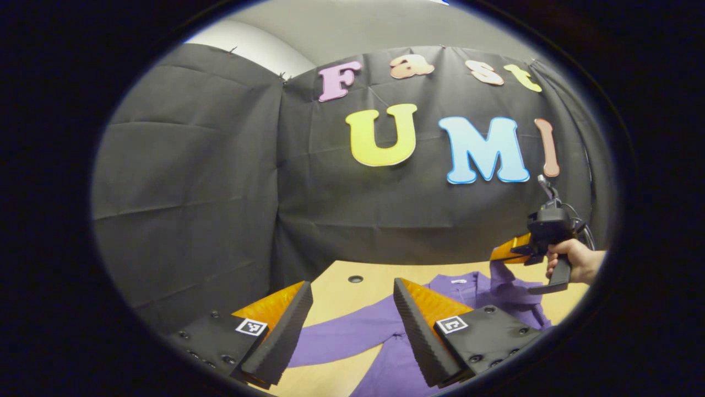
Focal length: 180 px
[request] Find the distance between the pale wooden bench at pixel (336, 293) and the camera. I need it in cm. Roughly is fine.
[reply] 48 cm
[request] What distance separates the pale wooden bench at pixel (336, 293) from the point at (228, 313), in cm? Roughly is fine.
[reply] 69 cm
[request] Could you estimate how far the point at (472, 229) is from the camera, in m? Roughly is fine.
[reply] 0.61 m
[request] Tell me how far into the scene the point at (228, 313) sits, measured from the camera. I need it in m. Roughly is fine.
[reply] 0.55 m
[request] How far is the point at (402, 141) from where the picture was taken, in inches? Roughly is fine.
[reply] 28 in
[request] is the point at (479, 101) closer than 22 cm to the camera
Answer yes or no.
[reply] No
